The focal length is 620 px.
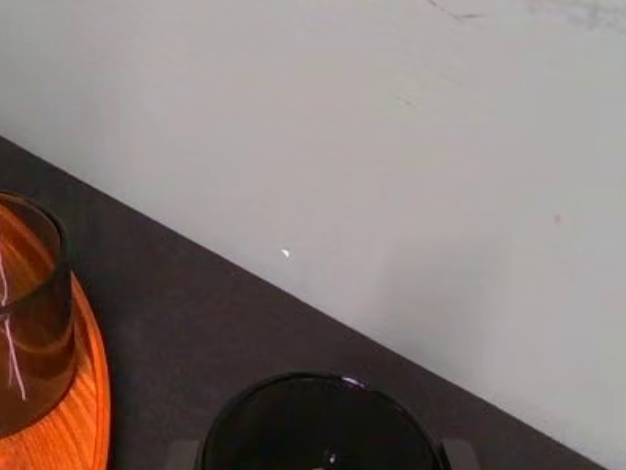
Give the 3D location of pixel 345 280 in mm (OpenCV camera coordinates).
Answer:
(15, 22, 299)

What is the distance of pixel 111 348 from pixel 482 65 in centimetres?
18.6

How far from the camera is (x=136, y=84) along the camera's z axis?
0.314 meters

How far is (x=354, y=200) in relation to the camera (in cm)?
27.7

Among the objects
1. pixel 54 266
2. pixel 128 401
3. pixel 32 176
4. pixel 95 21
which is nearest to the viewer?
pixel 54 266

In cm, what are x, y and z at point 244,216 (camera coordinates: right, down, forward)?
(-3.5, -0.9, 31.4)

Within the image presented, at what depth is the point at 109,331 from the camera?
0.270m

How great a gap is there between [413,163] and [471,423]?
116 millimetres

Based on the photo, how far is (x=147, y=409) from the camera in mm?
241

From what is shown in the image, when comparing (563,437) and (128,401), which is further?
(563,437)

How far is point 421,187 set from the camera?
0.848 ft

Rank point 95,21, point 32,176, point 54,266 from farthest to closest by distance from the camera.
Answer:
point 32,176 → point 95,21 → point 54,266

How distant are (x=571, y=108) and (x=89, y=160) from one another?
258 millimetres

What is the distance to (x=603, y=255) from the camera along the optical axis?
0.233 m

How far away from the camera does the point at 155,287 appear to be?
0.300 metres

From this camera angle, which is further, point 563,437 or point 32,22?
point 32,22

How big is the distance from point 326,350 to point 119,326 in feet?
0.312

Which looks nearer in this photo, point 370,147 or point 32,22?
point 370,147

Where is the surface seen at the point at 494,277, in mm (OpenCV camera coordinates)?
(75, 18, 259)

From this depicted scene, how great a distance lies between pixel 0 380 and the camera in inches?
7.95

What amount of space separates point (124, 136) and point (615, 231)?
242 millimetres

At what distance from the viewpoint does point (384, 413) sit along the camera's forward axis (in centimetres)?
18.5

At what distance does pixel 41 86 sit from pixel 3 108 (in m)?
0.044
